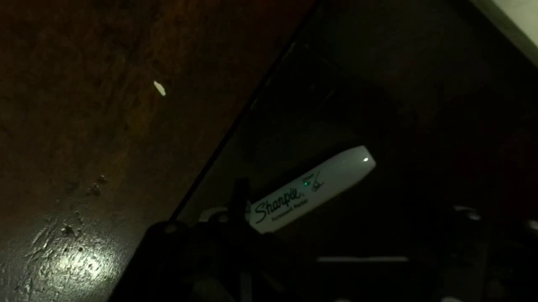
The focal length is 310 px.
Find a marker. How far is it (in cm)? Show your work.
Position in the image: (312, 191)
Edge pixels: (301, 175), (319, 205)
Apparent size = √((319 - 301)² + (205 - 175)²) = 35 px
Real size ≈ 2.0 cm
Depth = focal length × real size / apparent size = 310 × 2.0 / 35 = 17.7 cm
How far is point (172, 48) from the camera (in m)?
0.156
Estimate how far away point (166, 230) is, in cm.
10.7
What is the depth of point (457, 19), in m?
0.145
